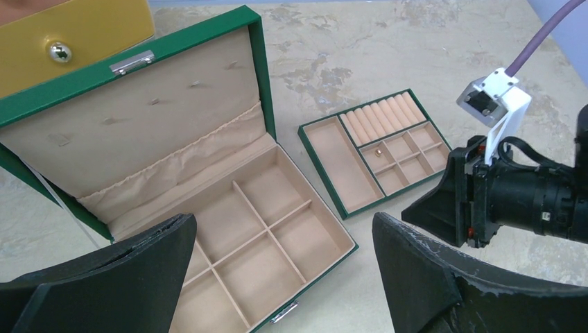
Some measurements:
> How far off is the spot at (91,218) from whoever took this picture?
30.0 centimeters
> how far apart the spot at (242,145) and the spot at (400,58)
37.8 centimeters
> What's the camera's distance to the spot at (13,193)?
38.2 centimeters
> Estimate the real-world distance between the spot at (326,279) and the spot at (13,193).
42.3 centimeters
> How far are the spot at (91,218) and the spot at (347,290) from each other?
31.1 centimeters
> What's the z-distance of the spot at (400,58) from the camera?
57.2 centimeters
> Is the spot at (242,145) nearer to the point the photo was taken from than the spot at (389,193)?
yep
